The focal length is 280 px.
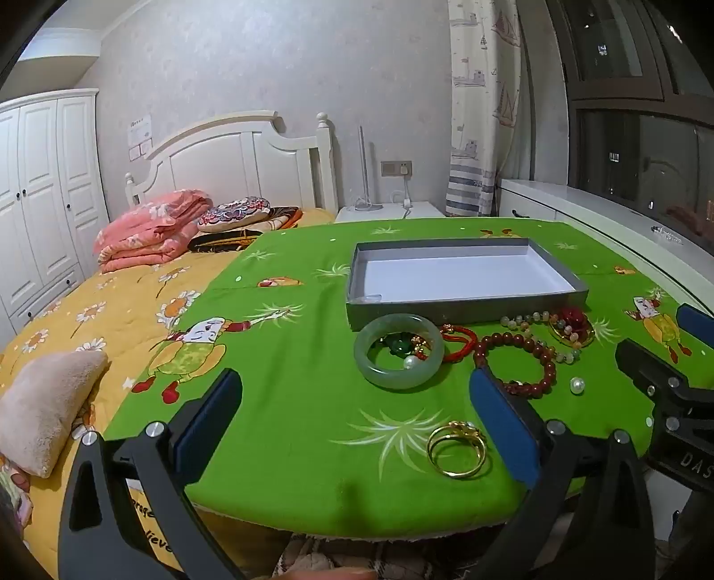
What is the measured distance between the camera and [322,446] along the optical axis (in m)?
0.172

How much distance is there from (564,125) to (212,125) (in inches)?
73.47

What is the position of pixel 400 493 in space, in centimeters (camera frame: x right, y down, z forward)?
(2.7, 12.3, 13.6)

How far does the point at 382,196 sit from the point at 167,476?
160.0 cm

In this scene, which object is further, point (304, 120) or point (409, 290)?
point (304, 120)

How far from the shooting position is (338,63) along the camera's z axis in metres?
1.125

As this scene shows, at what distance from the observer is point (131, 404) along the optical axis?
0.197 m

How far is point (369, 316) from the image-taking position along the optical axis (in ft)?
0.893

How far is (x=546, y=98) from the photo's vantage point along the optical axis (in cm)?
74.7

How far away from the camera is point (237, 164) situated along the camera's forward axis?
4.573 ft

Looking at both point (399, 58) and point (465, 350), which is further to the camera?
point (399, 58)

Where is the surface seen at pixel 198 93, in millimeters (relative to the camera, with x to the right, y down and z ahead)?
(-998, -1263, 1181)

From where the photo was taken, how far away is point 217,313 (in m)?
0.337

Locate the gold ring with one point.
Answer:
(457, 449)

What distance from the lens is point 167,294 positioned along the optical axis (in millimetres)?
793

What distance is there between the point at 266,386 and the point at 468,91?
1392mm

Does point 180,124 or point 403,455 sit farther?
point 180,124

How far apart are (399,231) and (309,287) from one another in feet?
0.871
